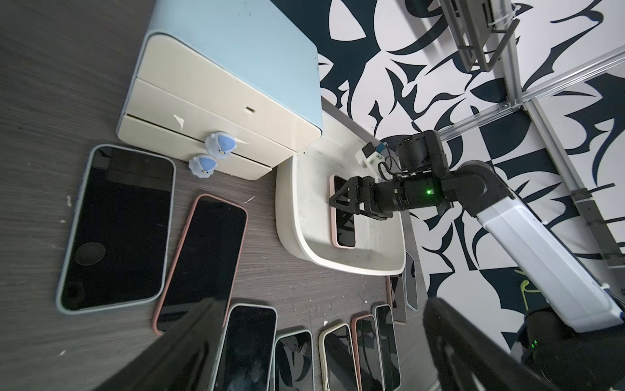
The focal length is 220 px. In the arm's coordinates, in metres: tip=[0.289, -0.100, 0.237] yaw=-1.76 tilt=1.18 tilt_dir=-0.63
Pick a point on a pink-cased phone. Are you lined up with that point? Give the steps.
Pink-cased phone: pixel (174, 261)
Spot straight below the gripper: (167, 317)
Gap right in the picture ≈ -0.009 m, after correcting for the viewing angle (in raw pixels, the point is right of the landing spot)
Gap up in the picture ≈ 0.052 m
Picture right, in the arm's axes = (cos(yaw), sin(yaw)) = (cos(-1.76), sin(-1.76)) = (-0.188, -0.982)
Picture up, in the arm's axes = (-sin(yaw), cos(yaw)) = (0.982, -0.188)
Move = gap right * picture right + gap up * picture up = -0.009 * (-0.188, -0.982) + 0.052 * (0.982, -0.188) = (0.053, -0.001) m
Target = tip + move = (0.289, -0.100) + (0.053, -0.001) = (0.342, -0.101) m
Distance to move = sqrt(0.053^2 + (-0.001)^2) = 0.053 m
Lined up (within 0.02 m)? 0.053 >= 0.02, so no
